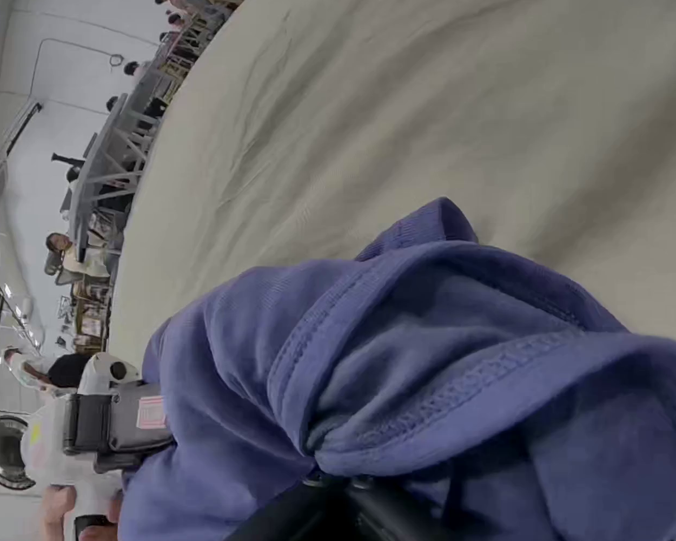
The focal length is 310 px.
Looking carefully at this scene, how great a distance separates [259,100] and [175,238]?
0.620ft

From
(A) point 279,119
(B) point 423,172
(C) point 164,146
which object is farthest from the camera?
(C) point 164,146

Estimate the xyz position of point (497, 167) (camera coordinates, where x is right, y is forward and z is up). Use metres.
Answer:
(0.051, 0.089, 0.035)

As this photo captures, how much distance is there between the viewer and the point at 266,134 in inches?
8.45

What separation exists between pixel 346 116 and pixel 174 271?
25.7 centimetres

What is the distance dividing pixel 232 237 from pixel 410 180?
142 mm

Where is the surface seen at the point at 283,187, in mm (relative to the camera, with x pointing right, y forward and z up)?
(-31, 173, 48)

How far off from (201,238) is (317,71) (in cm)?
16.8

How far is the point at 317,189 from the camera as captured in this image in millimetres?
147

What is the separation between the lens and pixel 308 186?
0.506ft

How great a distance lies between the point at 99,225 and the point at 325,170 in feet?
8.690

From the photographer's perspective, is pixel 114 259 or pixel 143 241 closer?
pixel 143 241

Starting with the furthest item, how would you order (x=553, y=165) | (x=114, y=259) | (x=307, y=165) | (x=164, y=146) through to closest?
(x=114, y=259) → (x=164, y=146) → (x=307, y=165) → (x=553, y=165)

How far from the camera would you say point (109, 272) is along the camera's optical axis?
2.183 m

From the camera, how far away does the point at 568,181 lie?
2.85 inches

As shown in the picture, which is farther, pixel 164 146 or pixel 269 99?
pixel 164 146

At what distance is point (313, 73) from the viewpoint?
0.191 meters

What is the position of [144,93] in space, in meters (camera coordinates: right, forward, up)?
(-1.552, 1.975, 1.533)

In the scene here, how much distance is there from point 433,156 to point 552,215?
4.6 cm

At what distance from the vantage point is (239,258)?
19.4cm

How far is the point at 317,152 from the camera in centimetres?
15.7

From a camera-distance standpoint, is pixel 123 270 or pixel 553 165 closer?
pixel 553 165

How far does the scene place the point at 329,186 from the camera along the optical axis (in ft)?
0.465
